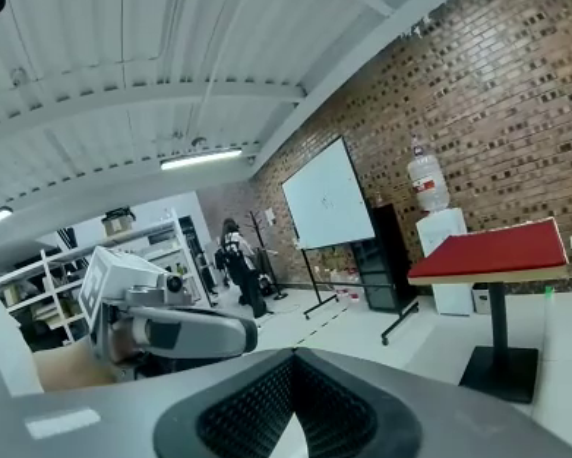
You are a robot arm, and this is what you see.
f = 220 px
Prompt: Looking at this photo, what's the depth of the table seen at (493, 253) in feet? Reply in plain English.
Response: The table seen at (493, 253) appears at a camera distance of 2.2 feet.

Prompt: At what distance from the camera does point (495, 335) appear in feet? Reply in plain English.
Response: Point (495, 335) has a depth from the camera of 2.6 feet.

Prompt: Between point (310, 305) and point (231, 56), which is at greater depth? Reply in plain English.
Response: For point (310, 305) versus point (231, 56), the deeper object is point (310, 305).

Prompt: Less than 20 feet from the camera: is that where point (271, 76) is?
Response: Yes.

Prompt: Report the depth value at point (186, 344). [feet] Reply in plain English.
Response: The estimated depth of point (186, 344) from the camera is 0.5 feet.

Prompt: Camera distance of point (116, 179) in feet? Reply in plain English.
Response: From the viewpoint of this photo, point (116, 179) is 9.7 feet away.

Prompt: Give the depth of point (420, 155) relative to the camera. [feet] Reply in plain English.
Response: Seen from the camera, point (420, 155) lies at a depth of 5.1 feet.

